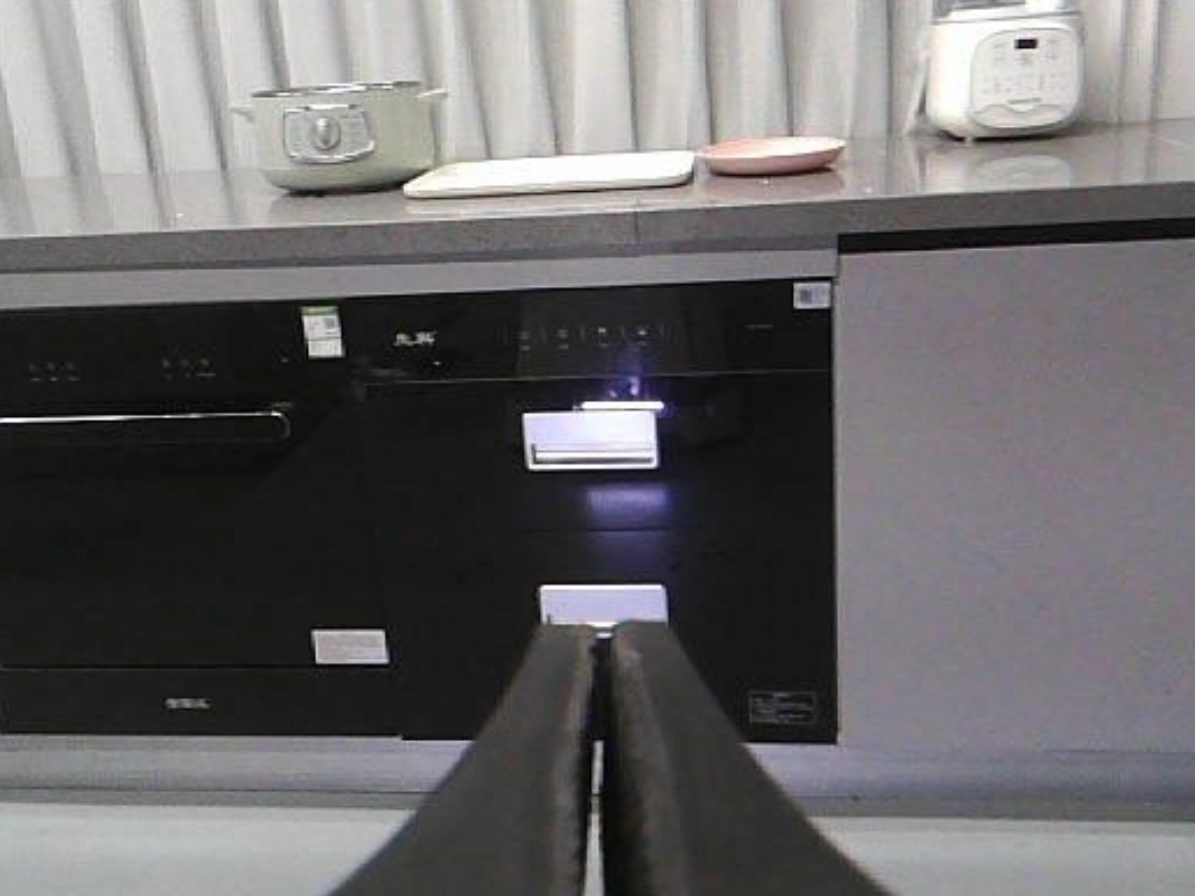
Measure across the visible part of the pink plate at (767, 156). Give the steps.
Real span ≈ 17.5 cm
Edge pixels: (701, 156), (836, 156)
Apparent span = 836 − 701 = 135 px
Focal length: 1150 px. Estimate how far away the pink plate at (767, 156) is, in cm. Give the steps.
Depth = focal length × real span ÷ apparent span = 1150 × 17.5 ÷ 135 = 149.1 cm
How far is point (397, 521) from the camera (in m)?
1.48
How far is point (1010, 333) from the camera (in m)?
1.31
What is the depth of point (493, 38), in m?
1.90
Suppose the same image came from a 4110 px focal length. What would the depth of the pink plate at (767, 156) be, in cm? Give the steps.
Depth = focal length × real span ÷ apparent span = 4110 × 17.5 ÷ 135 = 532.8 cm
